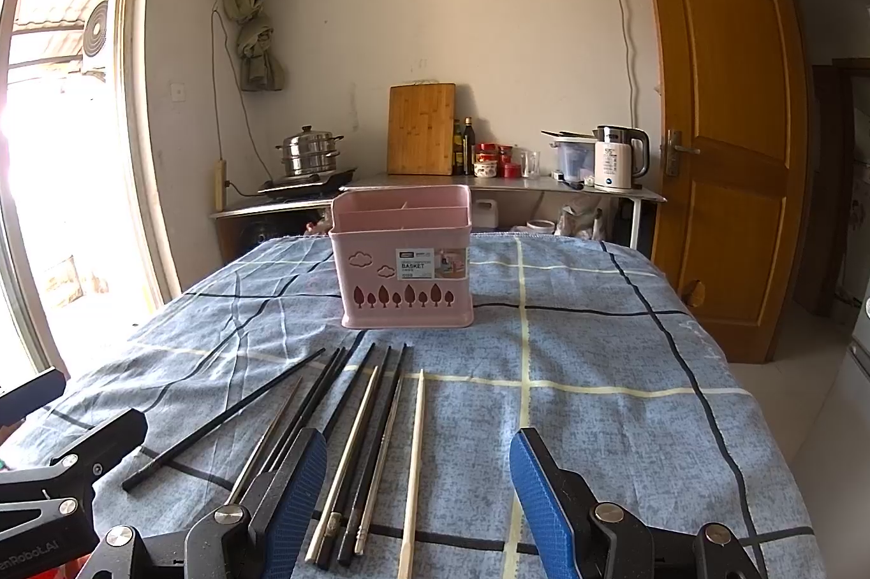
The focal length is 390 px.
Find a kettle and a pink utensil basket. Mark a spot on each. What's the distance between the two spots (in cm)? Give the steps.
Kettle: at (614, 148), depth ≈ 109.6 cm
Pink utensil basket: at (402, 243), depth ≈ 38.5 cm
Gap in the image plane ≈ 88.2 cm
Depth gap = 109.6 - 38.5 = 71.1 cm
Total distance = sqrt(gap in the image plane^2 + depth gap^2) = sqrt(88.2^2 + 71.1^2) = 113.3 cm
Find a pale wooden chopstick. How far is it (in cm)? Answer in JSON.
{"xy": [405, 570], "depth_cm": 18.2}
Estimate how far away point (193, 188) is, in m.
1.399
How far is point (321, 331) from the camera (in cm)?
41.9
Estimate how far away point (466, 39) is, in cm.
137.8
